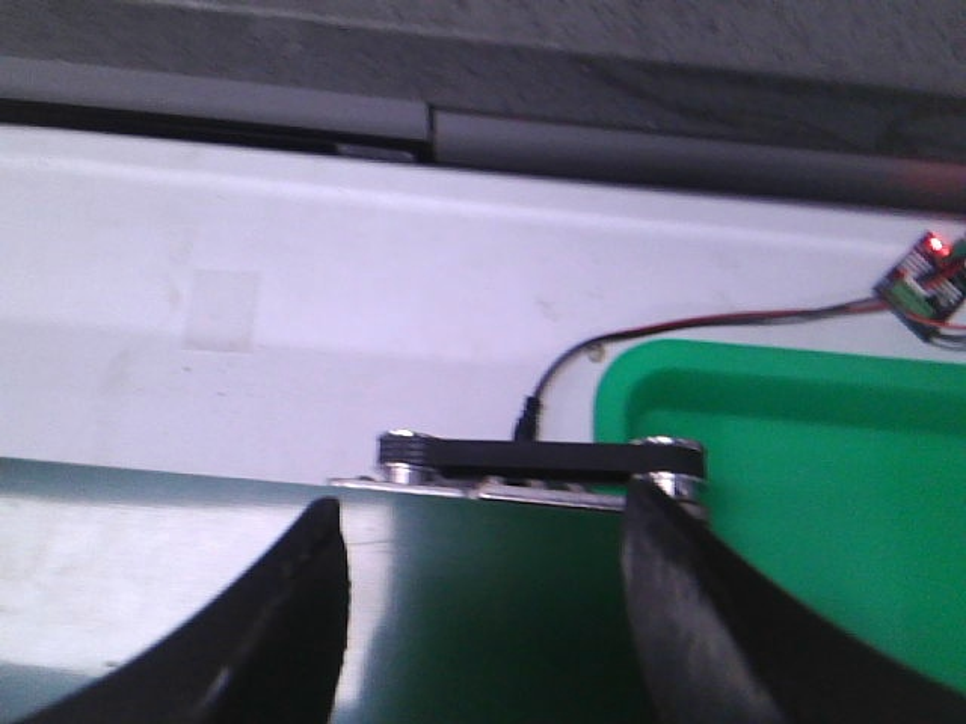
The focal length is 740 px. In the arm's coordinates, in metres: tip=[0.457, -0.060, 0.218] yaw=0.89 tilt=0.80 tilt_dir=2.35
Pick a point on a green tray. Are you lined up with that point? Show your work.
Green tray: at (836, 451)
Spot straight below the gripper: (452, 622)
Offset right in the image: about 0.174 m
Offset up in the image: about 0.074 m
Image right, in the arm's axes = (cos(yaw), sin(yaw)) = (cos(0.89), sin(0.89)) = (0.629, 0.777)
Image up, in the arm's axes = (-sin(yaw), cos(yaw)) = (-0.777, 0.629)
Move = offset right * image right + offset up * image up = 0.174 * (0.629, 0.777) + 0.074 * (-0.777, 0.629) = (0.052, 0.182) m
New position = tip + move = (0.457, -0.060) + (0.052, 0.182) = (0.509, 0.122) m
Length of the move = sqrt(0.052^2 + 0.182^2) = 0.189 m
Lined up (within 0.02 m)? 0.189 >= 0.02, so no
